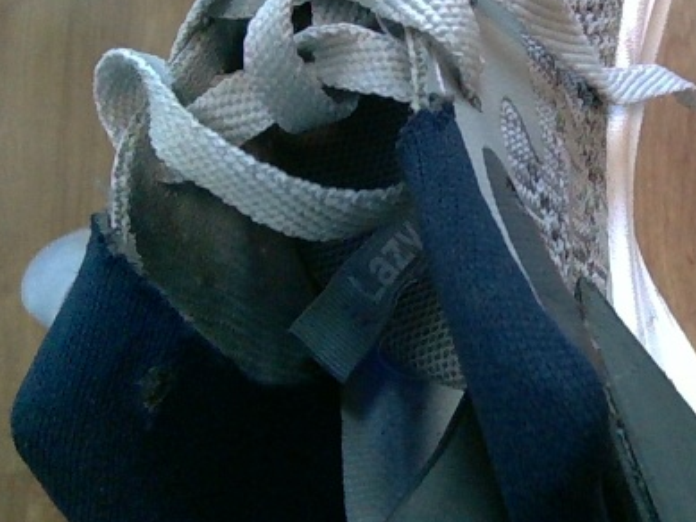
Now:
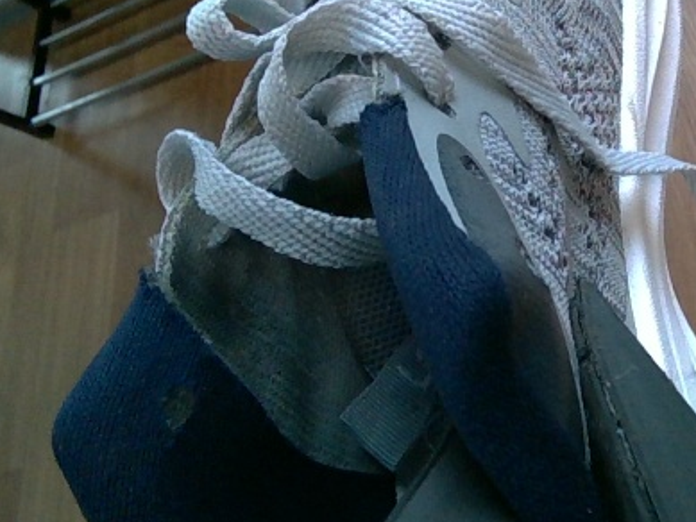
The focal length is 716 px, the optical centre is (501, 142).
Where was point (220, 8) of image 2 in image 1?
moved
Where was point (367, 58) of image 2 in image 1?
moved
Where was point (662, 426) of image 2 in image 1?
on the gripper
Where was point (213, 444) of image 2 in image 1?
on the gripper
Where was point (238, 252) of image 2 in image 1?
on the gripper
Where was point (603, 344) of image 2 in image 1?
on the gripper
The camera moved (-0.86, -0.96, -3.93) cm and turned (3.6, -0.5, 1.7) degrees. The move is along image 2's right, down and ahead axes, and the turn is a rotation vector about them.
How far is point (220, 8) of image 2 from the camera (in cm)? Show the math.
Same point in image 1: it moved, so can't triangulate
Depth by eye ≈ 11.4 cm
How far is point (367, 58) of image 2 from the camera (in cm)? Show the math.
Same point in image 1: it moved, so can't triangulate
Depth by eye ≈ 8.6 cm
